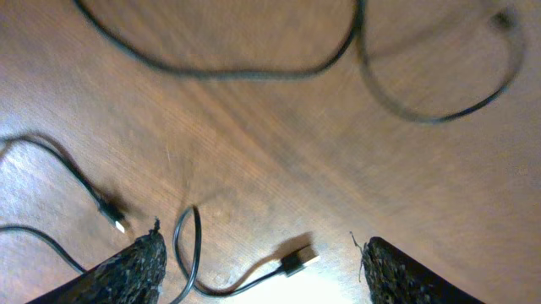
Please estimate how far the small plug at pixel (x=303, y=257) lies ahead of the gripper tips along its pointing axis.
Approximately 8.9 cm.
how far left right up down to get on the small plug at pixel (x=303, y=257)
2.6 cm to the right and 9.9 cm down to line up with the small plug at pixel (x=303, y=257).
